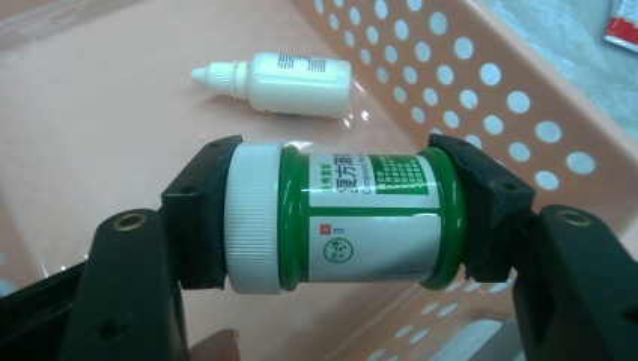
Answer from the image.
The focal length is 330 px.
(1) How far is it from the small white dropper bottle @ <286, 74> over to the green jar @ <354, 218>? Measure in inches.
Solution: 4.5
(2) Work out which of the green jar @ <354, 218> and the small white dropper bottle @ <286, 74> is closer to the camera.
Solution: green jar
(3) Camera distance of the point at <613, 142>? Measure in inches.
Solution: 4.1
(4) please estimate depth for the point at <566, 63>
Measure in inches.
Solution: 8.6
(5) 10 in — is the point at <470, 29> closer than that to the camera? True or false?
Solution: true
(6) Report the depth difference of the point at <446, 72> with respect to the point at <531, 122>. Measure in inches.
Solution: 0.8
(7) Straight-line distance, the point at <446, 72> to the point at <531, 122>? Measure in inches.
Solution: 1.6
